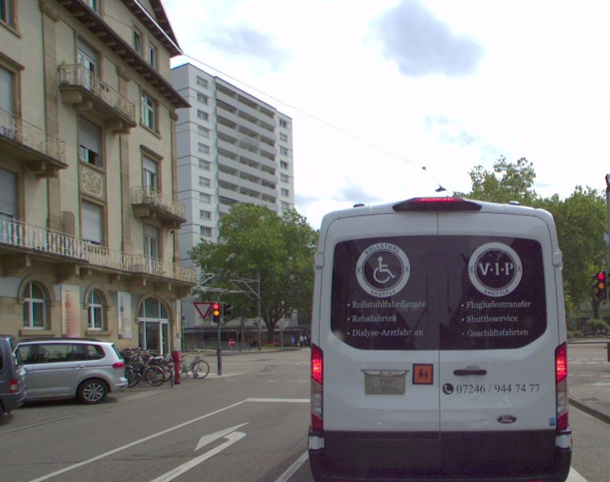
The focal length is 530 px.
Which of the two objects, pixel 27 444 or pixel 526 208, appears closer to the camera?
pixel 526 208

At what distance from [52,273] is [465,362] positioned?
22528mm

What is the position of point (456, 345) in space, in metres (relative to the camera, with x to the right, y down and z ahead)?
(1.12, 0.74, 3.69)

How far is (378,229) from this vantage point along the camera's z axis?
4.01 metres

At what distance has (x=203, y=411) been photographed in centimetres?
1202

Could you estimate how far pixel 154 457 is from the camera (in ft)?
24.4

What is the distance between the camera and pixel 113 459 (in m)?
7.40

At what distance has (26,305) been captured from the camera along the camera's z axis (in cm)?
2230

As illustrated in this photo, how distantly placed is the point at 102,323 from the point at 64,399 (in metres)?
11.2

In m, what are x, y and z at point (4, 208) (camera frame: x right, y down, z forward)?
(-10.20, -0.90, 22.02)

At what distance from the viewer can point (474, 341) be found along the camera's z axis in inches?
144

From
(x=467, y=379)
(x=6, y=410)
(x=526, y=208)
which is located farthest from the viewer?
(x=6, y=410)

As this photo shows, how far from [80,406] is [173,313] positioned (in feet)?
60.0

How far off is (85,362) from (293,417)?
278 inches

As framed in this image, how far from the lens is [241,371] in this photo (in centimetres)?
2562

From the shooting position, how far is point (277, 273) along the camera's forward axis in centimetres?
7524

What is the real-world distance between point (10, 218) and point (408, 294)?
21546 mm

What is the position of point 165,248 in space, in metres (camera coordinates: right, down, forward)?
(-7.40, 0.63, 32.55)

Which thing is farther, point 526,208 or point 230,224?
point 230,224

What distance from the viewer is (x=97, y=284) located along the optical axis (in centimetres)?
2604

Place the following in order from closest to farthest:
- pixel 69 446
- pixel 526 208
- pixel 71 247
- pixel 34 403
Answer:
pixel 526 208 → pixel 69 446 → pixel 34 403 → pixel 71 247

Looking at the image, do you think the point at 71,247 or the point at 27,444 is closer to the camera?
the point at 27,444

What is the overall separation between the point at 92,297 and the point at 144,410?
46.2ft
